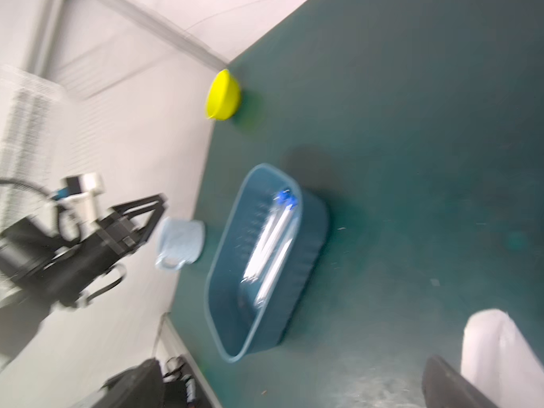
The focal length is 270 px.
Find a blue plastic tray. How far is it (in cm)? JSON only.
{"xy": [230, 323], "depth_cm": 42.7}
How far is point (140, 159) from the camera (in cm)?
72.2
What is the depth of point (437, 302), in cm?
23.5
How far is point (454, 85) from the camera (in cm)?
26.7
